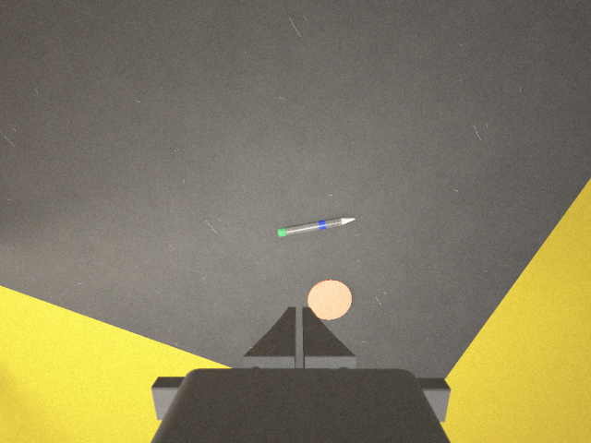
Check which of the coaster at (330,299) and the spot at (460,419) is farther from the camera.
spot at (460,419)
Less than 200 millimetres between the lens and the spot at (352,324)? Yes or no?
No
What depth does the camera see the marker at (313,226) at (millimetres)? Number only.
423
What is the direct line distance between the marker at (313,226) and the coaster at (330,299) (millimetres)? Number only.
155
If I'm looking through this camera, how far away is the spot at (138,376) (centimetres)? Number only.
155.6
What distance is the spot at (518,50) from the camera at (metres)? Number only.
0.386
